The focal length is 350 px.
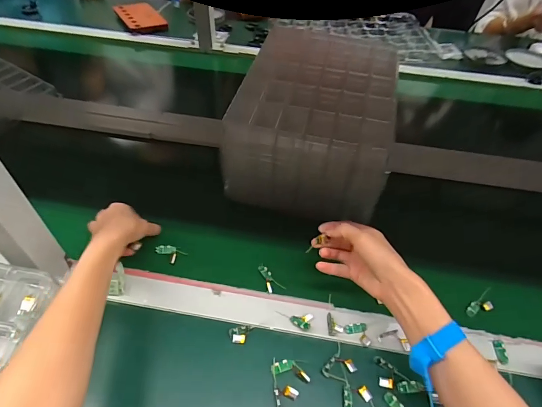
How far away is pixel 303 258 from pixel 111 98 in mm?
1212

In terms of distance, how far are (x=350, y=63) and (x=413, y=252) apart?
849 mm

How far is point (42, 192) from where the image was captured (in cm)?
82.9

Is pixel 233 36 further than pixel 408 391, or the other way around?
pixel 233 36

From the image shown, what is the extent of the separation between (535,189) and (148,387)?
1016 millimetres

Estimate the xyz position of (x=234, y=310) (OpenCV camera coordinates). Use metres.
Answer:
(-0.049, 0.141, 0.456)

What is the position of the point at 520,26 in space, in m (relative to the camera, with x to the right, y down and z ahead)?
(0.742, -0.527, 1.029)

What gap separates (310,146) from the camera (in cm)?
47.0

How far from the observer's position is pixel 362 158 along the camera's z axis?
0.468 m

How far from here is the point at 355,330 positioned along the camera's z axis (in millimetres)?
439

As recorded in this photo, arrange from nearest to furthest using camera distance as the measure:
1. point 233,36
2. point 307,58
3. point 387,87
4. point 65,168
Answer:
point 387,87 → point 307,58 → point 65,168 → point 233,36

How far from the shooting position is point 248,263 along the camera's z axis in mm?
541

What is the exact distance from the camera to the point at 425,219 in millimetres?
1196

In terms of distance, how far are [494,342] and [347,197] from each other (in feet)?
0.870

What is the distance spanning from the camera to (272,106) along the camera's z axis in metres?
0.533

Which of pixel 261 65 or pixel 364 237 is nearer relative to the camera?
pixel 364 237

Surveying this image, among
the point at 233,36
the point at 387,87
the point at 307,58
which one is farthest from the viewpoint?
the point at 233,36

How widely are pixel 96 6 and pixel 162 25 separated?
1.225 feet

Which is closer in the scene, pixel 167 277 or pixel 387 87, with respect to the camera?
pixel 167 277

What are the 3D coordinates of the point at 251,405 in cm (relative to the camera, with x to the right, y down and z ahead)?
(-2.2, 22.1, 37.9)

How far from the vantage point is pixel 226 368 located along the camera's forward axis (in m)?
0.406

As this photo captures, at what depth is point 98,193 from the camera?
929 millimetres

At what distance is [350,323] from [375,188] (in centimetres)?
19.3
